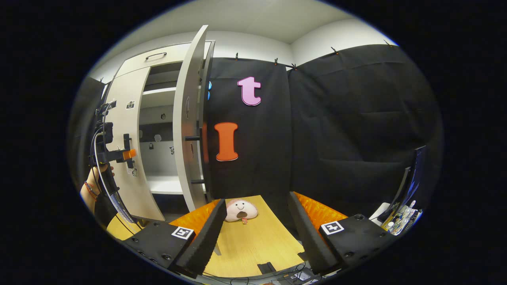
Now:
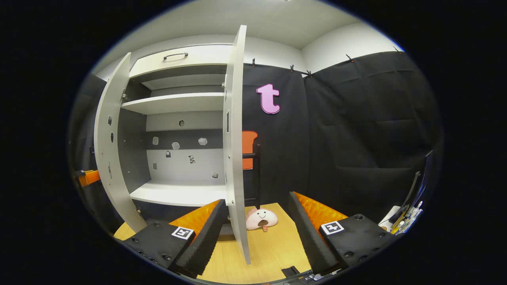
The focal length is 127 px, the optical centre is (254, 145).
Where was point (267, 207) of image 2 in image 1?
[247, 199]
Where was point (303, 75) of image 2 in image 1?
[288, 68]
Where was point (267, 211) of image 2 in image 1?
[246, 203]
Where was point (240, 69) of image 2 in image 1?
[186, 63]
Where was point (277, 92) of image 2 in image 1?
[258, 85]
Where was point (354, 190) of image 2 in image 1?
[339, 184]
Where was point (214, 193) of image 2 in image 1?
hidden
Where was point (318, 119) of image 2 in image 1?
[301, 111]
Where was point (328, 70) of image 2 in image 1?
[312, 63]
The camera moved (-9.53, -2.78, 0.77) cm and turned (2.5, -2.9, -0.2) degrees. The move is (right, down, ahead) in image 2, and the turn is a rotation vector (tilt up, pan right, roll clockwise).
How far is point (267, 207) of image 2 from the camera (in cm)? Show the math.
Same point in image 1: (247, 199)
Lens distortion: too large to triangulate
Estimated depth ≈ 86.0 cm
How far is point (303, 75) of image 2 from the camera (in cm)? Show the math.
Same point in image 1: (288, 68)
Lens distortion: too large to triangulate
Estimated depth ≈ 97.8 cm
